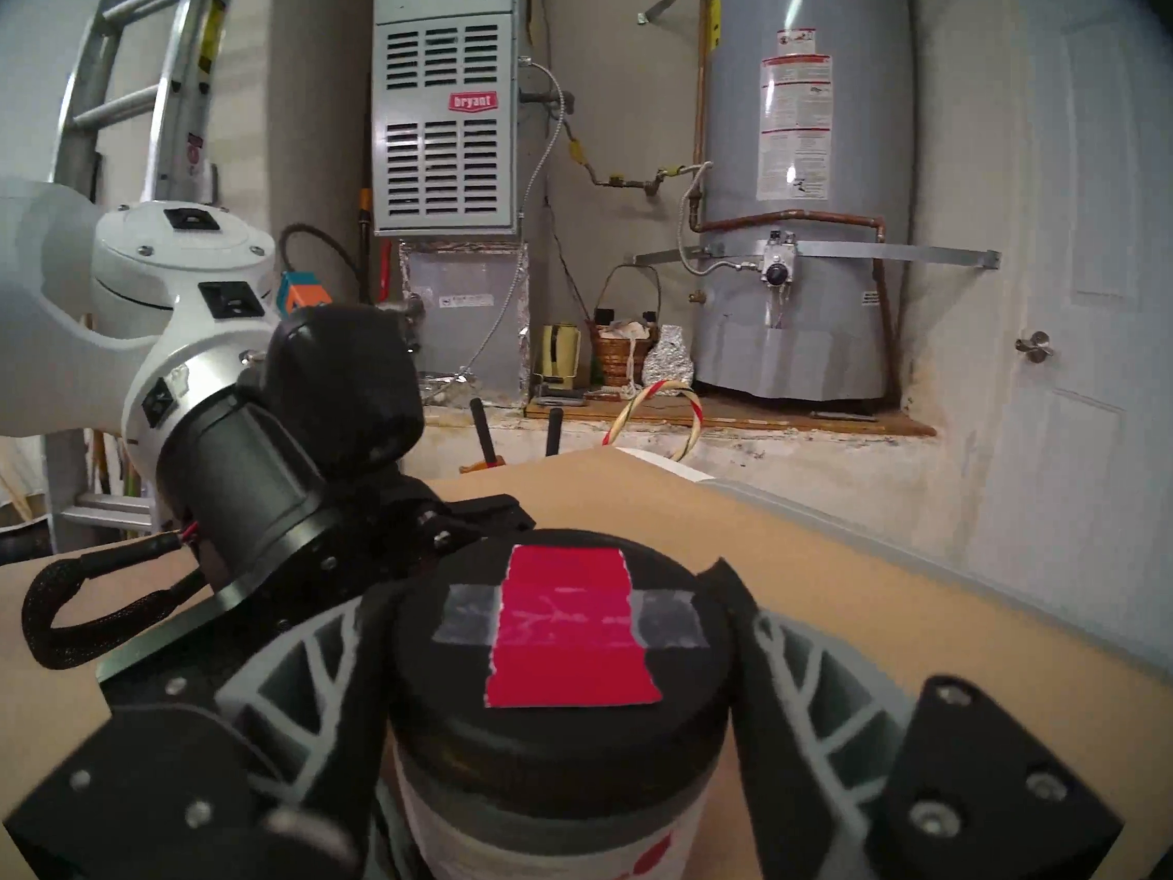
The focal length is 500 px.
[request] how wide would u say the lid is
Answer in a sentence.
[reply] I'd put it at 5.9cm.
